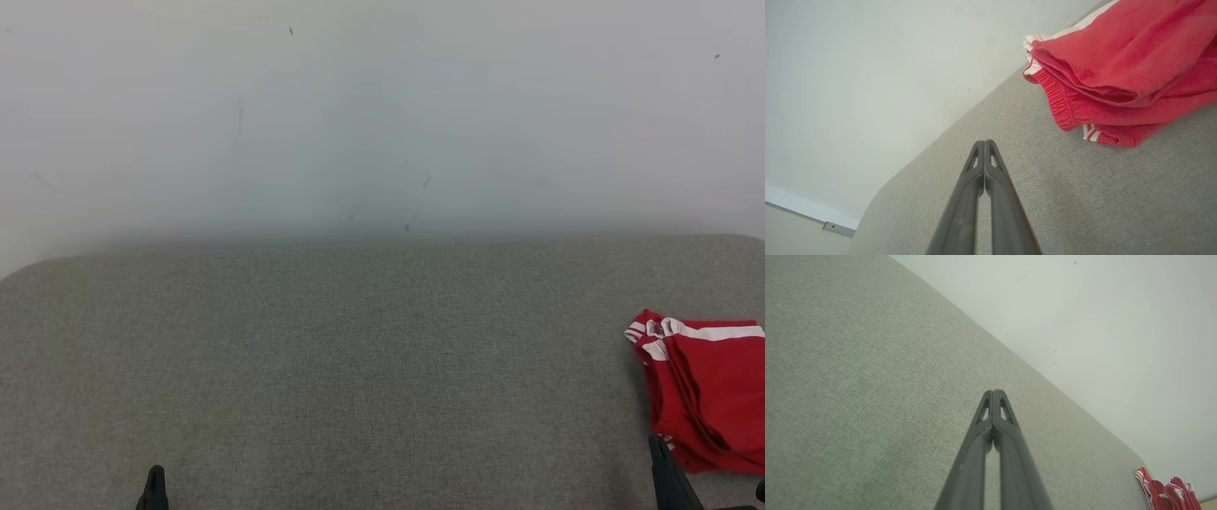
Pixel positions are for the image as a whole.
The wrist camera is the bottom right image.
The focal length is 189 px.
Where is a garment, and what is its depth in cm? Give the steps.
Location: (1170, 496)
Endpoints: (1150, 506), (1192, 486)
Size in the image = sqrt((1192 - 1150)^2 + (506 - 486)^2) = 47 px
Physical size ≈ 9.2 cm
Depth = focal length * physical size / size in the image = 189 * 9.2 / 47 = 37.0 cm
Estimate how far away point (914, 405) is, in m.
0.19
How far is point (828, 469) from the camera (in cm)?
12.5
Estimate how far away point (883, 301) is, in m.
0.26
